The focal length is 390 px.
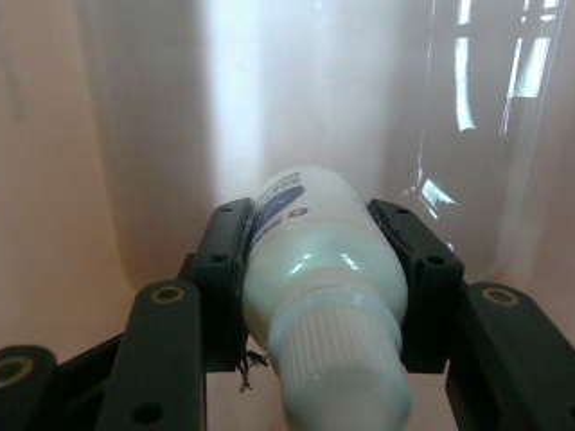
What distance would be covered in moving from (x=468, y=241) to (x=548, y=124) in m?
0.05

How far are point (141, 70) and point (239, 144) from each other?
38mm

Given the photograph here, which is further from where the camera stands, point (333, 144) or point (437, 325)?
point (333, 144)

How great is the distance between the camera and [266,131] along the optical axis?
0.13 metres

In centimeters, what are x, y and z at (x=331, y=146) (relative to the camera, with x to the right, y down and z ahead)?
(1.4, -2.3, 13.0)

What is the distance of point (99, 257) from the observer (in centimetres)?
13.8

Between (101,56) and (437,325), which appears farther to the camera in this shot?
(101,56)

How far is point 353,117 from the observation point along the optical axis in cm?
12.7

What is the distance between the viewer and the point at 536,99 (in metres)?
0.13

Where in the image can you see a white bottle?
[313,270]

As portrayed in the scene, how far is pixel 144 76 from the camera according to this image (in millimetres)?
120

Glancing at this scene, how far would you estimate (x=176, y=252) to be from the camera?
0.14m

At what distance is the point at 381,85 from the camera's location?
4.86 inches

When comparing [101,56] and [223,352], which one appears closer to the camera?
[223,352]

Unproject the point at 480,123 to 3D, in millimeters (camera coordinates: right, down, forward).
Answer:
(62, -30, 129)

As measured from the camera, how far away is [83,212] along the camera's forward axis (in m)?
0.13

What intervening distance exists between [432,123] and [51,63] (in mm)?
119

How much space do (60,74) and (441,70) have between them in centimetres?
11.6
